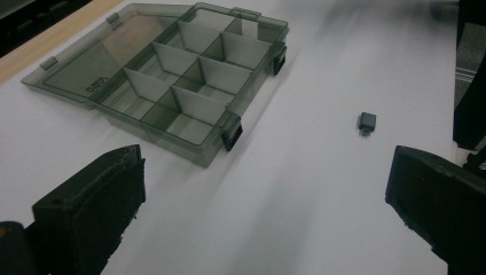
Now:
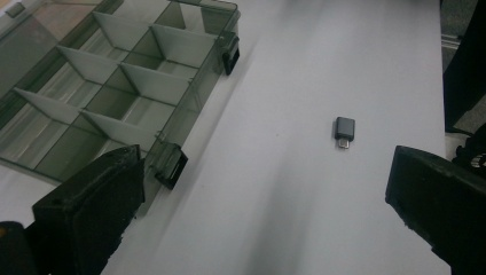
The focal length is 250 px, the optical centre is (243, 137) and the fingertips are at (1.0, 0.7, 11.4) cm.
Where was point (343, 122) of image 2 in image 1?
[367, 116]
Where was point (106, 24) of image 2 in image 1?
[184, 30]
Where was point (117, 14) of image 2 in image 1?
[191, 24]
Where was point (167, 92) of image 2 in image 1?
[230, 81]
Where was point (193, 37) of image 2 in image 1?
[253, 43]
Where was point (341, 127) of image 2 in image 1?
[364, 120]
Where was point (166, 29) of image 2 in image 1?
[233, 36]
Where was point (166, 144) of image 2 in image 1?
[232, 114]
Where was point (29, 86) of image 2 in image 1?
[130, 68]
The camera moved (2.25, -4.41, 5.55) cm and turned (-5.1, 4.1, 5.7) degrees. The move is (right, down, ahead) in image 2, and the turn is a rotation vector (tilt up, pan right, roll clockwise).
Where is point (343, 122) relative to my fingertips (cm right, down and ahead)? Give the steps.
In image 1: (367, 116)
Lens distortion: small
Corrected for the turn = (367, 116) rotated by (5.1, -4.1, -5.7) degrees = (343, 83)
Disparity in y = 83 − 122 = -39 px
Pixels from centre = 83 − 137 = -54 px
Depth = (focal length × move down − pixels from centre × move ahead) / disparity = (250 × (-4.41) − (-54) × 5.55) / (-39) = (-1102.5 − (-299.7)) / (-39) = -802.8 / (-39) = 20.6 cm
Right of the camera = (x − centre x) × depth / focal length = (343 − 243) × 20.6 / 250 = 8.2 cm
Down from the camera = (y − centre y) × depth / focal length = (122 − 137) × 20.6 / 250 = -1.2 cm
Offset = (right, down, depth) − fingertips = (8.2, -1.2, 20.6) − (1.0, 0.7, 11.4) = (7.2, -1.9, 9.2) cm
Between the fingers? no
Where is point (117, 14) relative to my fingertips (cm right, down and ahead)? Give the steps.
In image 1: (191, 24)
Lens distortion: small
Corrected for the turn = (191, 24) rotated by (5.1, -4.1, -5.7) degrees = (156, 1)
Disparity in x = 156 − 117 = 39 px
Pixels from centre = 156 − 243 = -87 px
Depth = (focal length × move right − pixels from centre × move ahead) / disparity = (250 × 2.25 − (-87) × 5.55) / 39 = (562.5 − (-482.85)) / 39 = 1045.35 / 39 = 26.8 cm
Right of the camera ≈ -13.7 cm
Down from the camera ≈ -13.5 cm
Offset = (right, down, depth) − fingertips = (-13.7, -13.5, 26.8) − (1.0, 0.7, 11.4) = (-14.7, -14.2, 15.4) cm
Between the fingers? no
